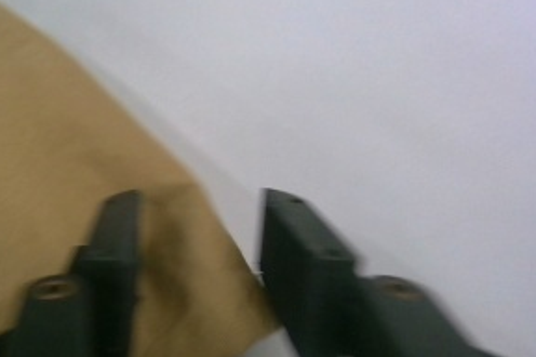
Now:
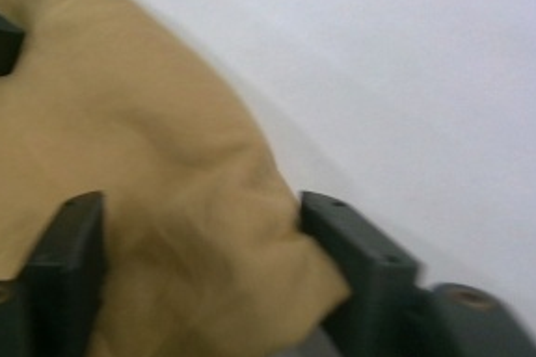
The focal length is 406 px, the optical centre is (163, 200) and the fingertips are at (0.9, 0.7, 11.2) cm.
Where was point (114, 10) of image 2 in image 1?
[61, 66]
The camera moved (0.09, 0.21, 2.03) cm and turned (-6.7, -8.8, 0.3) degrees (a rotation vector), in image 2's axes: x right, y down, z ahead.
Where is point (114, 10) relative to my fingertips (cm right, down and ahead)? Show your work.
In image 1: (61, 66)
Lens distortion: small
With the camera's turn undone = (61, 66) rotated by (6.7, 8.8, -0.3) degrees = (121, 16)
Parallax in x = 121 - 114 = 7 px, too small to triangulate
Depth ~ 15.3 cm
Right of the camera = (x - centre x) * depth / focal length = (114 - 163) * 15.3 / 406 = -1.8 cm
Down from the camera = (y - centre y) * depth / focal length = (10 - 200) * 15.3 / 406 = -7.2 cm
From the fingertips = (right, down, depth) - fingertips = (-1.8, -7.2, 15.3) - (0.9, 0.7, 11.2) = (-2.7, -7.9, 4.1) cm
If I closed now, would that point be between the fingertips? no
